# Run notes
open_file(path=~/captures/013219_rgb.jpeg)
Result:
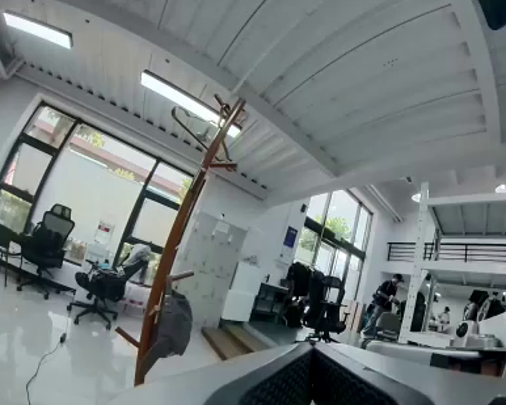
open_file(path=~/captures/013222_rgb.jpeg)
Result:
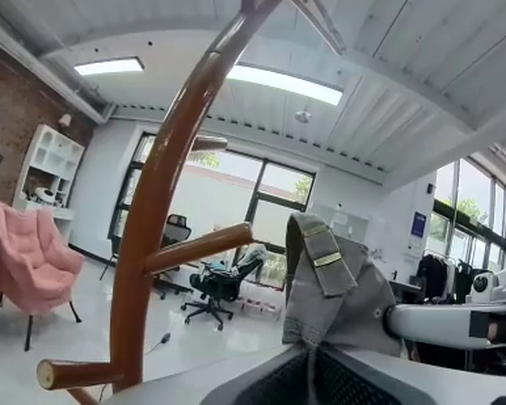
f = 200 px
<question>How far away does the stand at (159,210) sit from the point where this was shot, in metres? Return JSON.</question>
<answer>{"value_m": 0.17}</answer>
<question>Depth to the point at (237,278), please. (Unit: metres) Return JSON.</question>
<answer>{"value_m": 2.30}</answer>
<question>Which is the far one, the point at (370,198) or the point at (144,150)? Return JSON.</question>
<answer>{"value": "point at (144,150)"}</answer>
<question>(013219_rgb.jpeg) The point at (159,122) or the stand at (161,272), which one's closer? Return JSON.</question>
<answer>{"value": "stand at (161,272)"}</answer>
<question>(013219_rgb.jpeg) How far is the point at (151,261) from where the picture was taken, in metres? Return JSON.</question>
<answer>{"value_m": 3.39}</answer>
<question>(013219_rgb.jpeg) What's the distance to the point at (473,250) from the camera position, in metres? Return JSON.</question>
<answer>{"value_m": 3.60}</answer>
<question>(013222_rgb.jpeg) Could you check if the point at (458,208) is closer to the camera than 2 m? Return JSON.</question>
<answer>{"value": false}</answer>
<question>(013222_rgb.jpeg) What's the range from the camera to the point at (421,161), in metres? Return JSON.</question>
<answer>{"value_m": 2.04}</answer>
